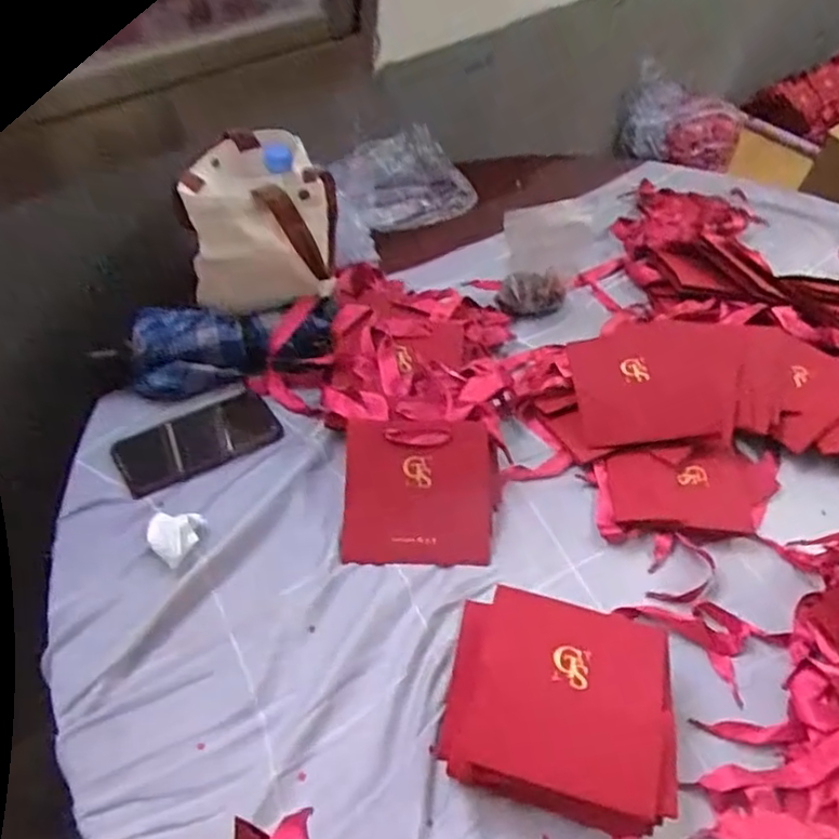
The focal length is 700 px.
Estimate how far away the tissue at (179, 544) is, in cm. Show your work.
Edges: (147, 526), (205, 526)
Actual size ≈ 5.4 cm
Apparent size = 205 − 147 = 58 px
Depth = focal length × actual size ÷ apparent size = 700 × 5.4 ÷ 58 = 65.2 cm
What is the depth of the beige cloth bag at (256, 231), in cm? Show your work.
Edges: (255, 129), (255, 312)
Actual size ≈ 21.4 cm
Apparent size = 312 − 129 = 183 px
Depth = focal length × actual size ÷ apparent size = 700 × 21.4 ÷ 183 = 81.9 cm
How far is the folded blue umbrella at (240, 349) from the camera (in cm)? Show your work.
Edges: (129, 355), (330, 346)
Actual size ≈ 23.1 cm
Apparent size = √((330 − 129)² + (355 − 346)²) = 201 px
Depth = focal length × actual size ÷ apparent size = 700 × 23.1 ÷ 201 = 80.4 cm
